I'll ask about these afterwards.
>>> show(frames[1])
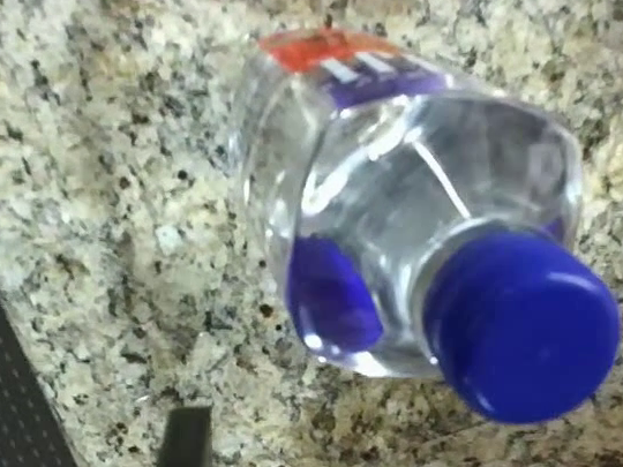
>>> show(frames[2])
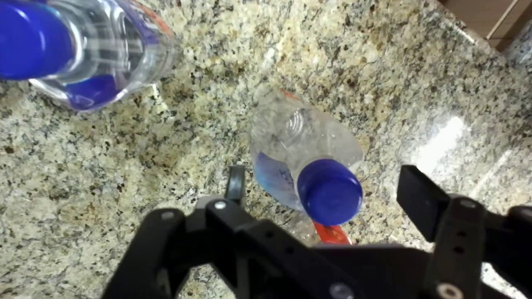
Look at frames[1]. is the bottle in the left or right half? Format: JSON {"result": "right"}
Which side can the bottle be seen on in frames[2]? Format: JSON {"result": "left"}
